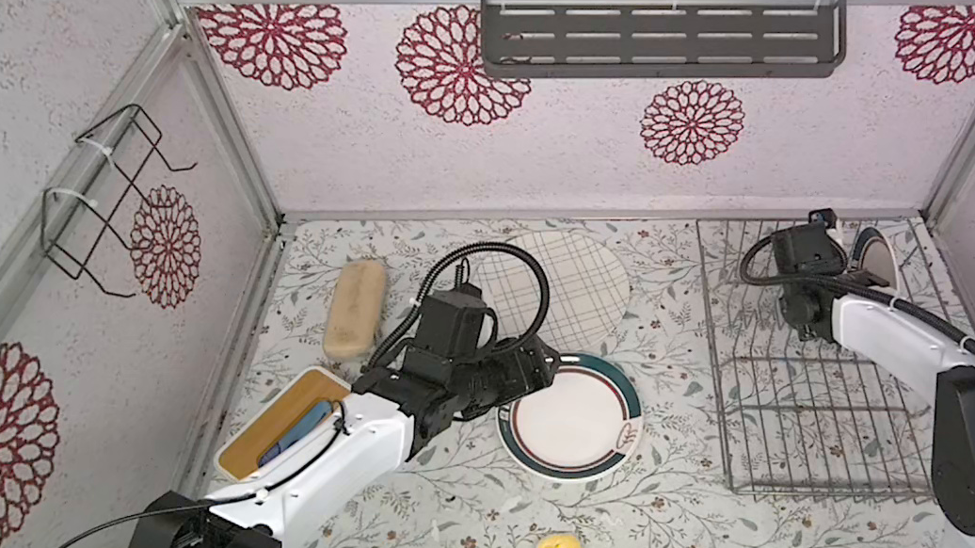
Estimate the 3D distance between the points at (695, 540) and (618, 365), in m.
0.267
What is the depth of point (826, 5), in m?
0.946
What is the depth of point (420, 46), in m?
1.023
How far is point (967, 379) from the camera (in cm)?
52.6
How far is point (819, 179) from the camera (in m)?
1.236
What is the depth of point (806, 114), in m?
1.137
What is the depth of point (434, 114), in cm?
111.9
